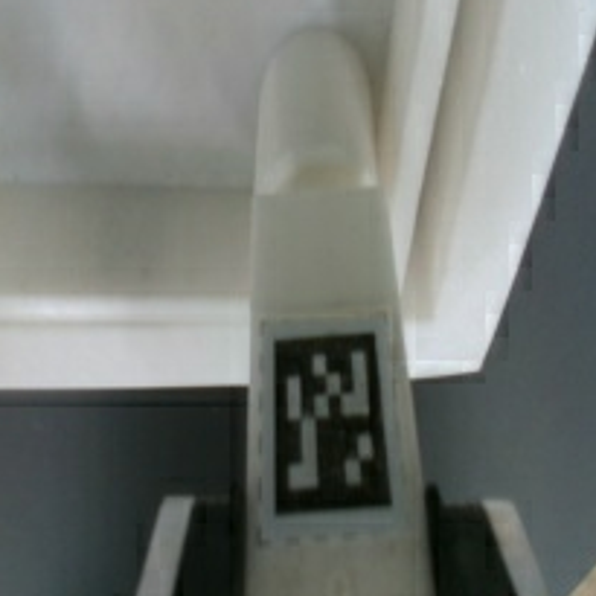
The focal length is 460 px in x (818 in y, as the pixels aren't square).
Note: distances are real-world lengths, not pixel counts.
Prompt: need distance pixel (408, 268) to pixel (161, 146)
Round it. Use a full sentence.
Response: In the real scene, pixel (408, 268) and pixel (161, 146) are separated by 8 cm, point to point.

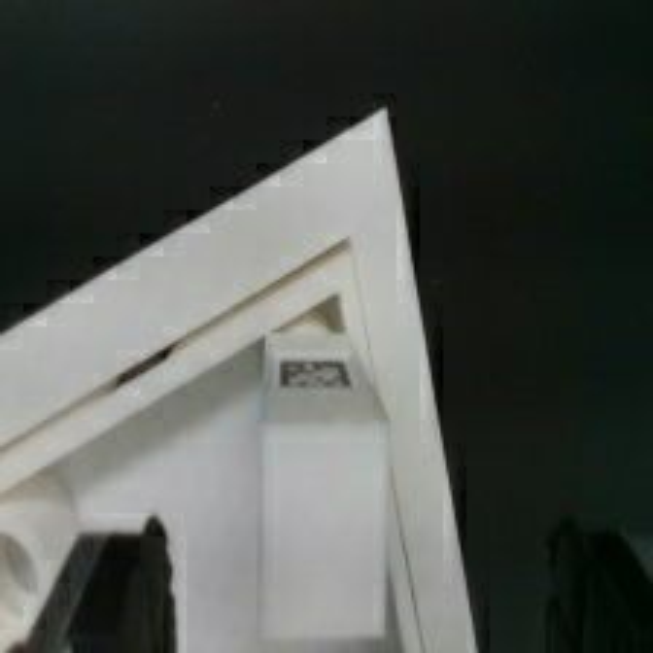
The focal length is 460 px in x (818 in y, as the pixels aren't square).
Prompt: need distance pixel (109, 188) to pixel (377, 263)
Round it. Use a full sentence.
Response: In the real scene, pixel (109, 188) and pixel (377, 263) are separated by 10 cm, point to point.

